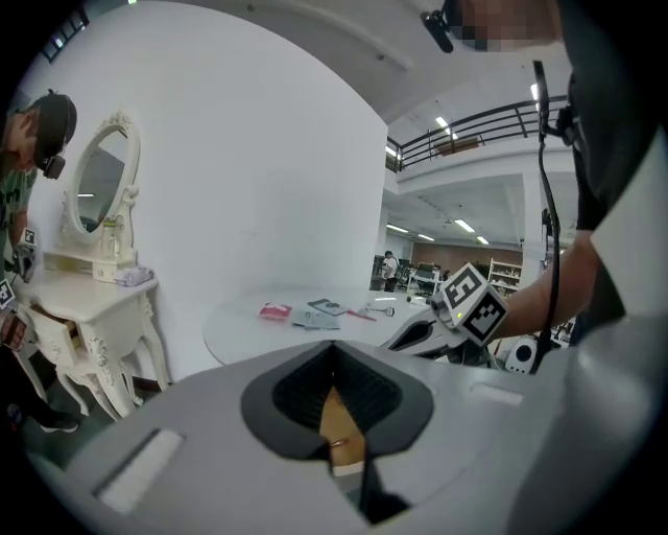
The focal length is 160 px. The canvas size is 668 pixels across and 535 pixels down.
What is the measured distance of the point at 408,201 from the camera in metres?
3.38

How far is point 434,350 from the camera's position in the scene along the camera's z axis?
17.9 cm

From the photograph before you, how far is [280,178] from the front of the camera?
28.14 inches

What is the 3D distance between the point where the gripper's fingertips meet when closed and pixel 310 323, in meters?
0.38

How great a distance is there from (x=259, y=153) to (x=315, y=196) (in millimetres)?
370

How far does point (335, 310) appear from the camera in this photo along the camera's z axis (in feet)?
1.96

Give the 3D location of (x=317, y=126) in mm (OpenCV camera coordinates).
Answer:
(-87, -815, 742)

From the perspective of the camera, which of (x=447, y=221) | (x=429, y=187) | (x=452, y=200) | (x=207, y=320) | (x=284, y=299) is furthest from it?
(x=447, y=221)

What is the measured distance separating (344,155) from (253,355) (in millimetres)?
1063

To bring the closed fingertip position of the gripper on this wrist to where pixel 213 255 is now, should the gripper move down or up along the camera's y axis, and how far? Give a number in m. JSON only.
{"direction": "up", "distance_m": 0.106}

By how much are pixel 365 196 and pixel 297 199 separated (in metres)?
0.45

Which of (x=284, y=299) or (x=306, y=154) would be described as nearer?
(x=284, y=299)

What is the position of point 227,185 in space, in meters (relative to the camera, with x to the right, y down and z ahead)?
(-0.493, -0.380, 0.609)

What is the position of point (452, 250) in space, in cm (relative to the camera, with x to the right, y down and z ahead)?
(453.7, -62.9, 515.7)

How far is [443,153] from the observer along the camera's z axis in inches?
90.64

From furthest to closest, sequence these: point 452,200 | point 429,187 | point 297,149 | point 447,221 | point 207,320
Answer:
point 447,221 > point 452,200 > point 429,187 > point 297,149 > point 207,320

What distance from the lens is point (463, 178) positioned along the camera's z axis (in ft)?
6.08

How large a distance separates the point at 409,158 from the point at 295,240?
3.64m

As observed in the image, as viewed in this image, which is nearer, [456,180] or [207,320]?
[207,320]

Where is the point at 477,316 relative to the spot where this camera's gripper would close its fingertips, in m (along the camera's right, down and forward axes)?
(0.164, 0.005, 0.035)

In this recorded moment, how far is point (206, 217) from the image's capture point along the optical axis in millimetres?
592

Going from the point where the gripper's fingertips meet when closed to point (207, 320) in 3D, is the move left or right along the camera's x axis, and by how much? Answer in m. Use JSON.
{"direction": "left", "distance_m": 0.361}

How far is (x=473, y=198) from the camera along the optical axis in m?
2.55

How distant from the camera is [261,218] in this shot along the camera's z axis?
0.71m

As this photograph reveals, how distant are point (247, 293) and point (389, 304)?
2.364 ft

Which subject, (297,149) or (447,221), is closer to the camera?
(297,149)

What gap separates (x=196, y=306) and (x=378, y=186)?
128.7cm
